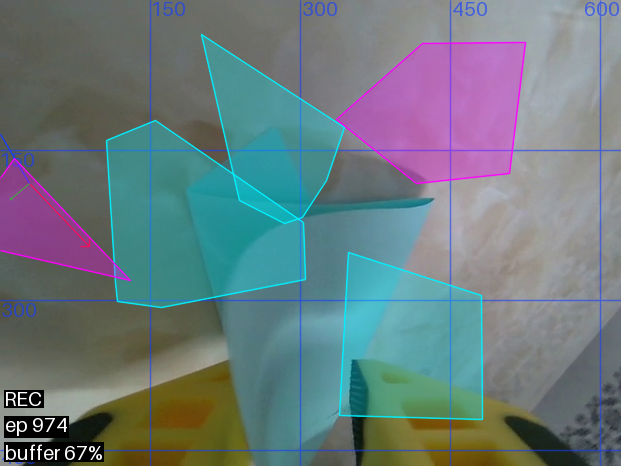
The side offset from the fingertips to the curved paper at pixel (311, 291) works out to 0.1 cm to the right.
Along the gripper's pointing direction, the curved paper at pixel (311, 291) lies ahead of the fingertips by 1.8 cm.
